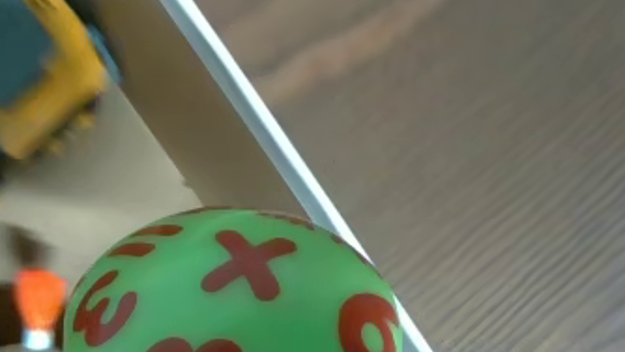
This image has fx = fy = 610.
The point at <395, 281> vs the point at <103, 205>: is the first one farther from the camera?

yep

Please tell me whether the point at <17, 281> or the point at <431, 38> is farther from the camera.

point at <431, 38>

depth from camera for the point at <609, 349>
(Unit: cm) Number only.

31.3

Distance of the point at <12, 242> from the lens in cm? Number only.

20.6

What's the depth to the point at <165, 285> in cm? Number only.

7.6

